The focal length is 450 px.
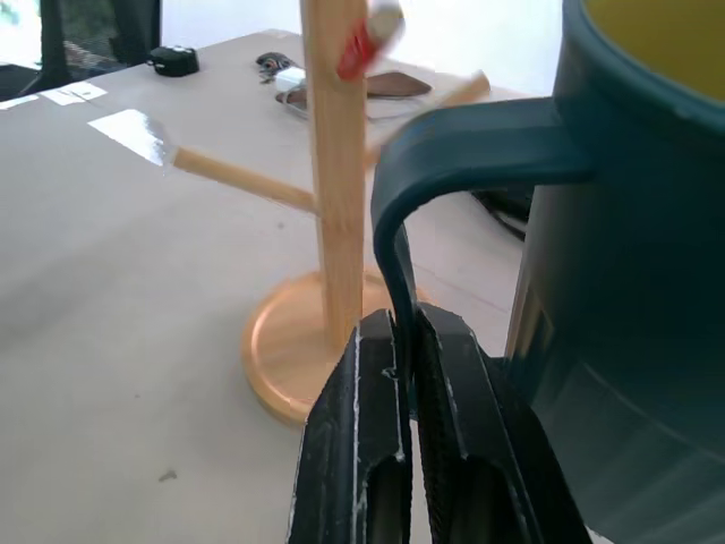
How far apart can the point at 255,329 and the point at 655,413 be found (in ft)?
0.75

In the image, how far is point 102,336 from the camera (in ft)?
0.92

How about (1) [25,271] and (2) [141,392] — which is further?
(1) [25,271]

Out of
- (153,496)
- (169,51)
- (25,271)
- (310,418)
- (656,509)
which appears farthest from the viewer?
(169,51)

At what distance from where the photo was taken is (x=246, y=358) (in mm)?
259

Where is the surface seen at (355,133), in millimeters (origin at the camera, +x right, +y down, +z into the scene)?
(-1, -56, 181)

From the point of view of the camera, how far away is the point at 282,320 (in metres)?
0.28

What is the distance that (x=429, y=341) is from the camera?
0.254 feet

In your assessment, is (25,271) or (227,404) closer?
(227,404)

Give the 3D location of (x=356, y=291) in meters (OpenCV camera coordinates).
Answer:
(0.000, 0.011, 0.237)

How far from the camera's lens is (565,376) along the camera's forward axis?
0.08 m

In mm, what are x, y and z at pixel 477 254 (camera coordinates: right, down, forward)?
(91, -13, 338)

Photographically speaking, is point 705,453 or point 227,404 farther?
point 227,404

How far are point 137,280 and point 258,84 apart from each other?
1.282ft

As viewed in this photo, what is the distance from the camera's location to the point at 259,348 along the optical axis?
265 mm

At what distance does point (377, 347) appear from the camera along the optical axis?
3.00 inches

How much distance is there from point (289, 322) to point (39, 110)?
48.9cm

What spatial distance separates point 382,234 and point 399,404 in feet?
0.08

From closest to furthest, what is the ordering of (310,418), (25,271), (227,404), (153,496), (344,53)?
(310,418) < (344,53) < (153,496) < (227,404) < (25,271)

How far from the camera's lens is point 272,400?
23.9cm

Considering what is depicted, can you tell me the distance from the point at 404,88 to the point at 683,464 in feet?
1.86

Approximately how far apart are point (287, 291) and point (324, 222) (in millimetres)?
107

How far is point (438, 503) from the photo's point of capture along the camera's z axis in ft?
0.21
